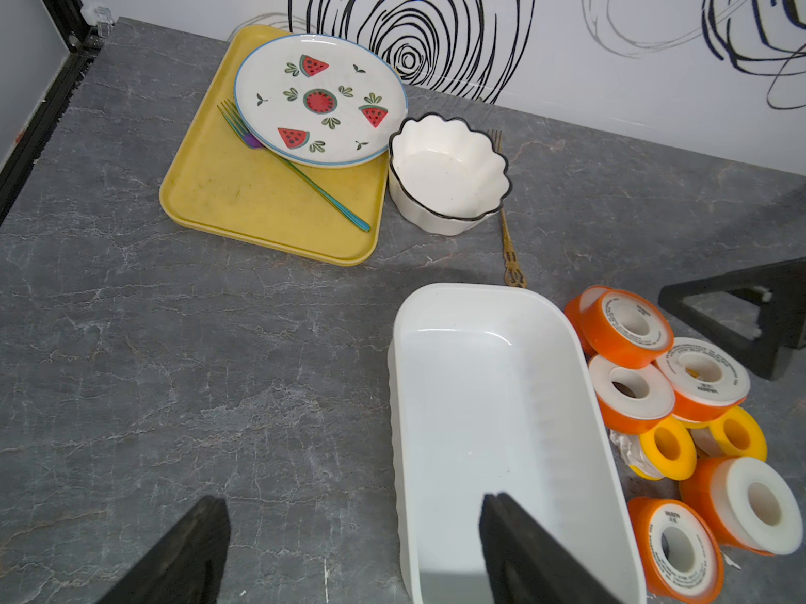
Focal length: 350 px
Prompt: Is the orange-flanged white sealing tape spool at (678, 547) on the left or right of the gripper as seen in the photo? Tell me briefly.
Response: Right, judging by the image.

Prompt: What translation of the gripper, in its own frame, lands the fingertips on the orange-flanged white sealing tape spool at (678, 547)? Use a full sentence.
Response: It's 28.2 centimetres to the right, 21.7 centimetres down and 11.9 centimetres forward.

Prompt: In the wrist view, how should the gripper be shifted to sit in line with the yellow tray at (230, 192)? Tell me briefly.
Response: Shift 13.0 centimetres to the left and 2.8 centimetres up.

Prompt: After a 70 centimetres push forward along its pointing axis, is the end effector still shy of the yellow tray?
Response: No.

